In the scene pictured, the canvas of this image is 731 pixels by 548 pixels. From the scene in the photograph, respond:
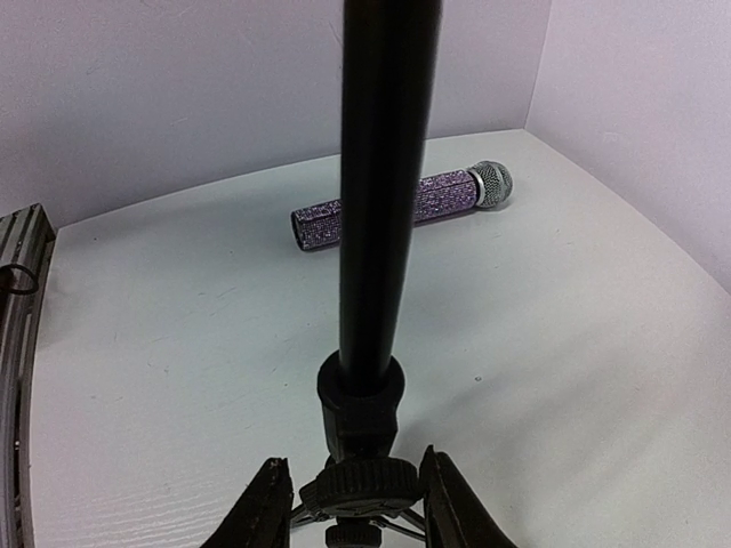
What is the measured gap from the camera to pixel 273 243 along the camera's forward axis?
36.3 centimetres

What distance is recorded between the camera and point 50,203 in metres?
0.37

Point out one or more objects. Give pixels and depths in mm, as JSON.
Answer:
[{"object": "glittery purple microphone", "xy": [446, 196], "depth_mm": 375}]

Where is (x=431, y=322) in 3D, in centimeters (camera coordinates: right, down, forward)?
(5.8, 3.7, 30.2)

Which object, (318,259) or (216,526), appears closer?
(216,526)

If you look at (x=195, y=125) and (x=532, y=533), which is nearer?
(x=532, y=533)

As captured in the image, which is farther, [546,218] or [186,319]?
[546,218]

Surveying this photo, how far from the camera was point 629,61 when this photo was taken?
39.1cm

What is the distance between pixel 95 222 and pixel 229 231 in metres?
0.18

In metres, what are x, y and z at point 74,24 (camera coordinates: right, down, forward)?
(-0.278, -0.246, 0.261)

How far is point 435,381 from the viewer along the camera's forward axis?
0.865 ft

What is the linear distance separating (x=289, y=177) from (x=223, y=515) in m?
0.36

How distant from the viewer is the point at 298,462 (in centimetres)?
21.9

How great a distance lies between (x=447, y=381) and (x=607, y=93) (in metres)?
0.48

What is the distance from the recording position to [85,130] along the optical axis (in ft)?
1.10

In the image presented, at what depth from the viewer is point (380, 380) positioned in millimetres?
82

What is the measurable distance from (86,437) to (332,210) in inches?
10.76

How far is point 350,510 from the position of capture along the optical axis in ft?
0.28
